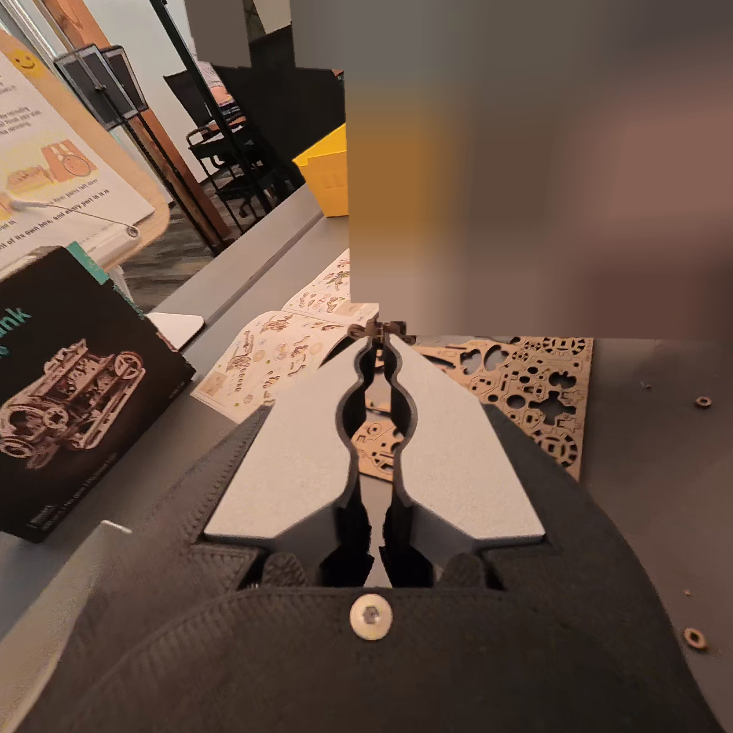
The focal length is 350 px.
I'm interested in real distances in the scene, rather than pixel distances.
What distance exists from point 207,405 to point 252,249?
381 millimetres

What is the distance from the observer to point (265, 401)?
34.4cm

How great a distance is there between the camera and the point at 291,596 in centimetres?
5.2

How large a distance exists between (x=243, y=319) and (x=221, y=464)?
0.432 metres

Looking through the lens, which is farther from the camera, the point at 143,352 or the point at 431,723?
the point at 143,352

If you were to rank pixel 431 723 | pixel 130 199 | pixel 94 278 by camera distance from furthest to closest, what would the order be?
pixel 130 199
pixel 94 278
pixel 431 723

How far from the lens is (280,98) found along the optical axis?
0.996m

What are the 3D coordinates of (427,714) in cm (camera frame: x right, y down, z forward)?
(0.7, 4.1, 4.1)

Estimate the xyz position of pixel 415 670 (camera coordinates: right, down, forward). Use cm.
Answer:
(0.6, 3.9, 4.4)

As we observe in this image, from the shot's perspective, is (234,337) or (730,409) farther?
(234,337)

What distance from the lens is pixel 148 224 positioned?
0.431 metres

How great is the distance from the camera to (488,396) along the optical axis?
269mm

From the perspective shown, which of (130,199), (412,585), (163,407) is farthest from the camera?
(130,199)

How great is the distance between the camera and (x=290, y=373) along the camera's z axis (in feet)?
1.160

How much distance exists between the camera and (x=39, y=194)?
0.369 meters

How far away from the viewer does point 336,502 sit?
70 mm

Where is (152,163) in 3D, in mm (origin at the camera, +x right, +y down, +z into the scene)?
(-1298, -1238, 2243)

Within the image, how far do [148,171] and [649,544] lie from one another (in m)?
5.113

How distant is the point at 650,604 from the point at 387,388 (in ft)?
0.854

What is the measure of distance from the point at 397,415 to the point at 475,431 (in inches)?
1.07

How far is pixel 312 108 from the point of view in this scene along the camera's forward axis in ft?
3.528

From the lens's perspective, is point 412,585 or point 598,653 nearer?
point 598,653

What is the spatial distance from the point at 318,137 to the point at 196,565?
1.249 meters
